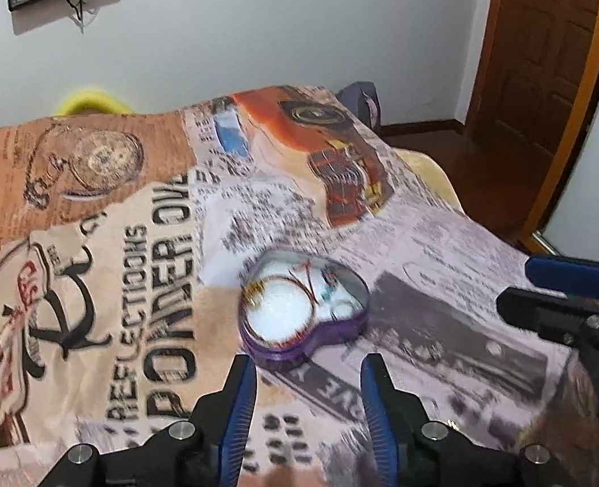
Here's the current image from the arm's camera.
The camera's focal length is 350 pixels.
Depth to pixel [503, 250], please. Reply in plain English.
Pixel [503, 250] sits 34.2 centimeters from the camera.
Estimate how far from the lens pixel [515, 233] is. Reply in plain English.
The distance from the camera to pixel [515, 233] comes out to 134.3 centimeters.
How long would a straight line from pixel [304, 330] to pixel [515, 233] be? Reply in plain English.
As the crow flies, pixel [304, 330] to pixel [515, 233] is 146.3 centimeters.
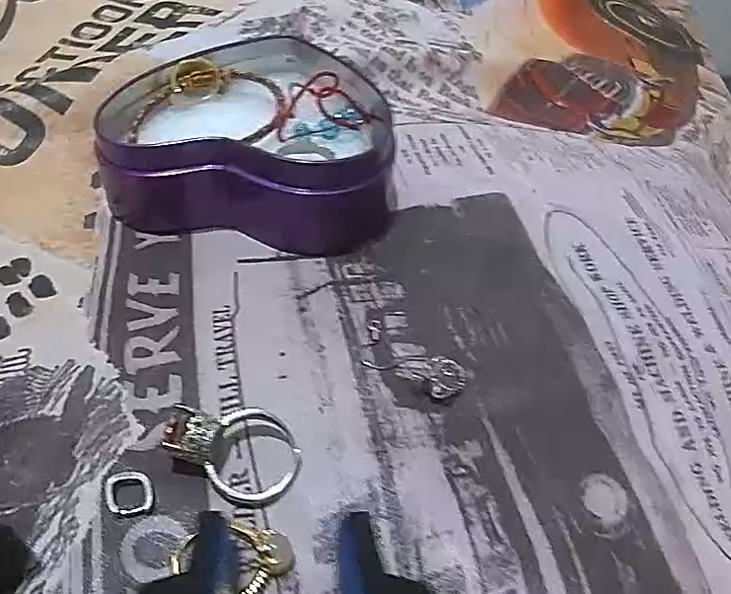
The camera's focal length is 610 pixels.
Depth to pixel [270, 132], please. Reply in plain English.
Pixel [270, 132] sits 19.9 centimeters from the camera.
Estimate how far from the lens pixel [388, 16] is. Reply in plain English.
The distance from the camera to pixel [388, 16] comes out to 31.4 centimeters.
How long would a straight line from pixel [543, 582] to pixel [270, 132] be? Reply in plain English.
As the crow flies, pixel [543, 582] to pixel [270, 132] is 15.8 centimeters.
